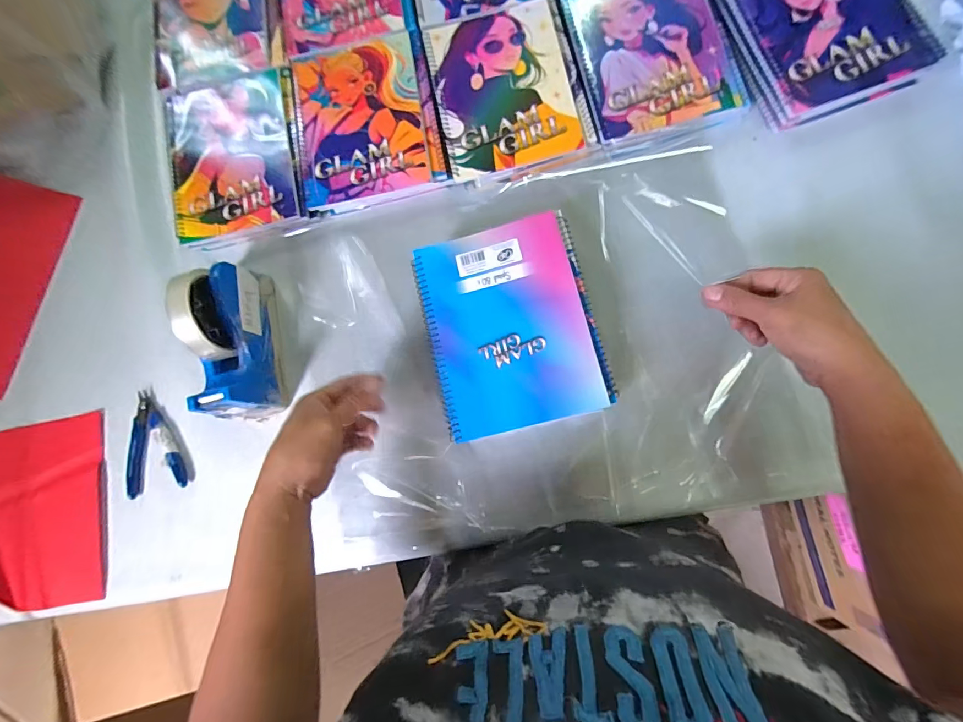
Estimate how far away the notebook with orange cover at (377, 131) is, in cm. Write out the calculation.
Endpoints: (341, 48), (375, 196)
True size ~ 17.6 cm
Size in the image = sqrt((375 - 341)**2 + (196 - 48)**2) = 152 px
Focal length ~ 430 px
Depth = focal length * true size / size in the image = 430 * 17.6 / 152 = 49.8 cm
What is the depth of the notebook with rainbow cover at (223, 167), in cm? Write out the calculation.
Endpoints: (213, 81), (238, 232)
True size ~ 18.2 cm
Size in the image = sqrt((238 - 213)**2 + (232 - 81)**2) = 153 px
Depth = focal length * true size / size in the image = 430 * 18.2 / 153 = 51.2 cm
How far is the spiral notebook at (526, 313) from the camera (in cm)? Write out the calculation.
Endpoints: (486, 230), (534, 425)
True size ~ 19.3 cm
Size in the image = sqrt((534 - 486)**2 + (425 - 230)**2) = 201 px
Depth = focal length * true size / size in the image = 430 * 19.3 / 201 = 41.3 cm
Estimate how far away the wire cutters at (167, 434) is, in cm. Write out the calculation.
Endpoints: (141, 390), (140, 495)
True size ~ 12.0 cm
Size in the image = sqrt((141 - 140)**2 + (495 - 390)**2) = 105 px
Depth = focal length * true size / size in the image = 430 * 12.0 / 105 = 49.1 cm
